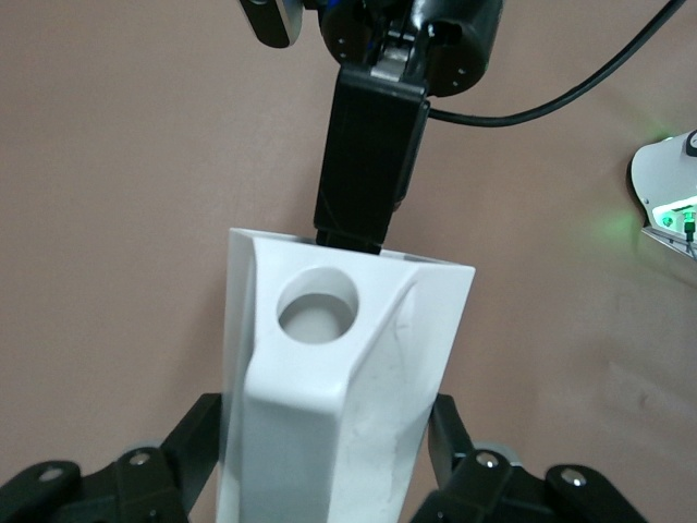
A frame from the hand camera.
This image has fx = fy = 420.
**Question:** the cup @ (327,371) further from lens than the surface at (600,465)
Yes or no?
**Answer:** No

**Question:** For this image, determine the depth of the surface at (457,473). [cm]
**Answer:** It's roughly 10.5cm from the lens.

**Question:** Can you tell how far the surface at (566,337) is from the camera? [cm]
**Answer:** Looks like 61.4cm.

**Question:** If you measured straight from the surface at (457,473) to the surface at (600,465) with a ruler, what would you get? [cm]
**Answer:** It comes to 62.2cm.

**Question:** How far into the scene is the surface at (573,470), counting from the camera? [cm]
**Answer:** Estimated at 10.3cm.

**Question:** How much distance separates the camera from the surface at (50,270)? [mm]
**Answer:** The camera is 438mm from the surface at (50,270).

